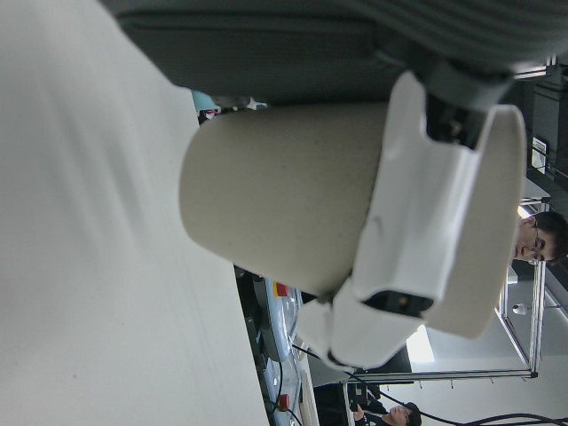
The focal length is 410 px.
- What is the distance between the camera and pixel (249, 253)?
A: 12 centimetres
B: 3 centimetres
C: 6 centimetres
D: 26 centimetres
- A
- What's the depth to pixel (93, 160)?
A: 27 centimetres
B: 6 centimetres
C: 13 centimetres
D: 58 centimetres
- A
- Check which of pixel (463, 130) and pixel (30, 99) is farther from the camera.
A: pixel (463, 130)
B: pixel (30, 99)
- B
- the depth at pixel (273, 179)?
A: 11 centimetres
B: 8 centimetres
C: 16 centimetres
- A
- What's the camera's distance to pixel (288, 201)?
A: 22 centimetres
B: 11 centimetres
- B
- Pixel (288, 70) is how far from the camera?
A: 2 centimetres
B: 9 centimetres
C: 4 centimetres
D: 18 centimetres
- B
